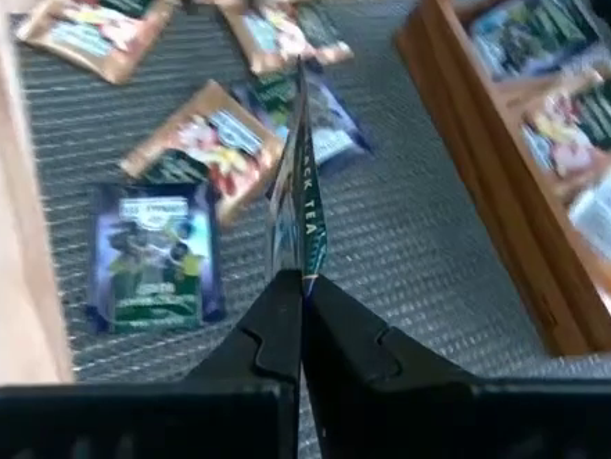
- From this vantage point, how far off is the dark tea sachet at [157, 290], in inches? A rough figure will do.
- I'd estimate 9 inches.
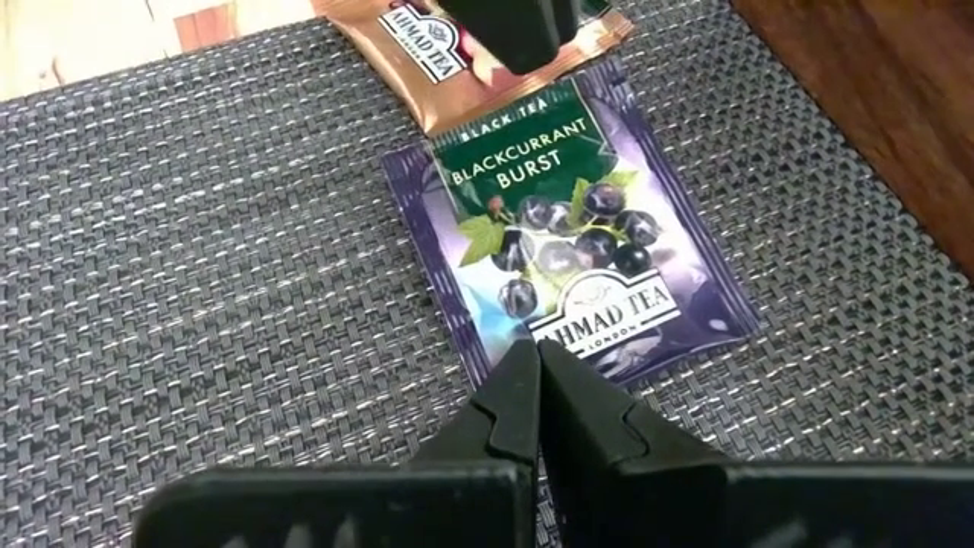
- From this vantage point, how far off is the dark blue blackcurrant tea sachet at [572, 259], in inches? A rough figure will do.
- I'd estimate 5 inches.
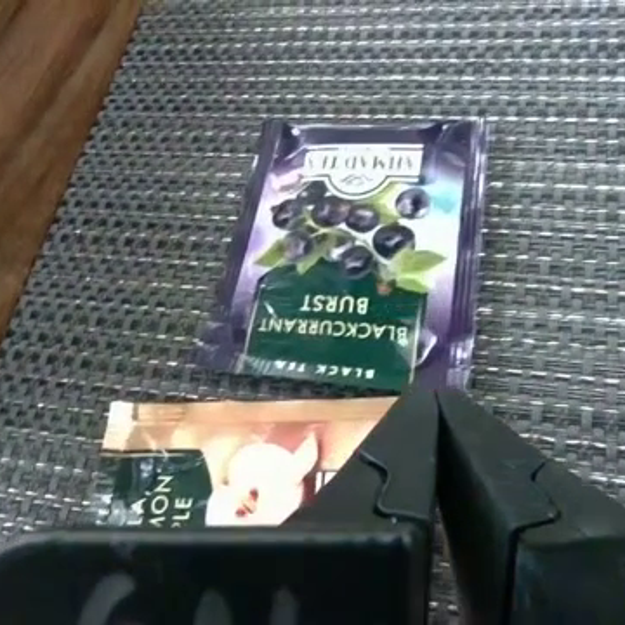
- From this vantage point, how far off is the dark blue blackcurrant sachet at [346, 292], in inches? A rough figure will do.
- I'd estimate 5 inches.
